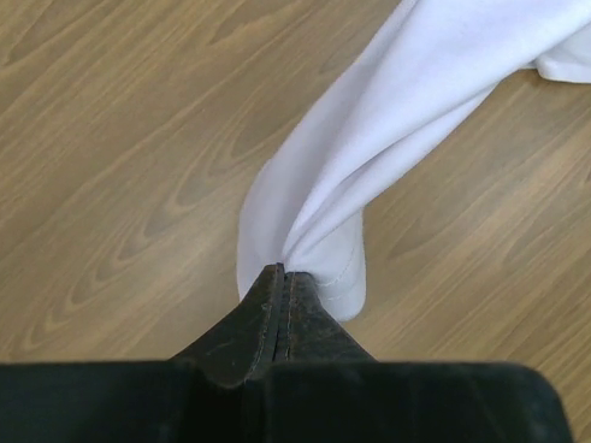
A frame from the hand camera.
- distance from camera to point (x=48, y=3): 36 cm.
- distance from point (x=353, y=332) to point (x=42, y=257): 25 cm.
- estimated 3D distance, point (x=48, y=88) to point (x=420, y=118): 31 cm.
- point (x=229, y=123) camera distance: 37 cm.
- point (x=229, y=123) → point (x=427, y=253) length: 19 cm.
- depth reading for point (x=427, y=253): 38 cm.
